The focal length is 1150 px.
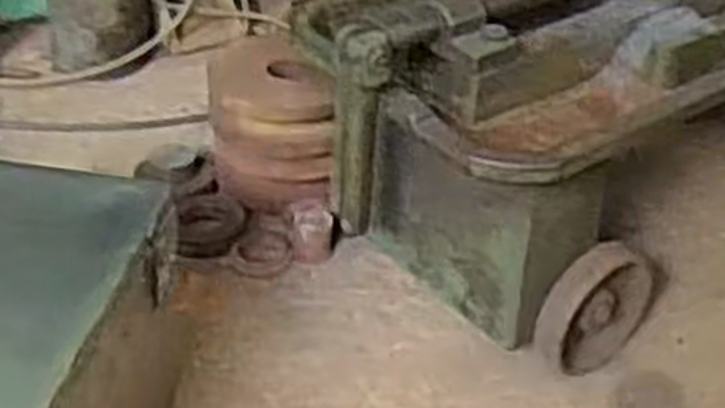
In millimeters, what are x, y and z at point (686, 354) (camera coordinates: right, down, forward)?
(324, 153, 1135)

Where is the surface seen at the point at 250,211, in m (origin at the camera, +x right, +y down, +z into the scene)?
(-0.118, 0.007, 1.288)

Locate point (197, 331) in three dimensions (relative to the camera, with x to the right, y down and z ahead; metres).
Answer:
(-0.152, 0.119, 1.141)

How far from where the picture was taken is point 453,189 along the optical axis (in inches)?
41.44

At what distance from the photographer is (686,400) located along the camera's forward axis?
3.552 feet

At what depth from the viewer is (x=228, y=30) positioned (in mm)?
1606

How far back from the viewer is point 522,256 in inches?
39.69

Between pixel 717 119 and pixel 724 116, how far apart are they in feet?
0.035

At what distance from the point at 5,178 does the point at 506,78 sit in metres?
0.422

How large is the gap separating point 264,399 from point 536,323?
254 millimetres

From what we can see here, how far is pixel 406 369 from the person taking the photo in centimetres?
111.4

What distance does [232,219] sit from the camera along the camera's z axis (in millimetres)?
1273

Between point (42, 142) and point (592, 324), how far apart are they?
669 millimetres

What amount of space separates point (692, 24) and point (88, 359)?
0.615m

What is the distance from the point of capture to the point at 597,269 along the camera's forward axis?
42.40 inches

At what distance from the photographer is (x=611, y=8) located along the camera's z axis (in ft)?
3.566

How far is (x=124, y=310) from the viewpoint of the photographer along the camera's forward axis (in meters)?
0.870
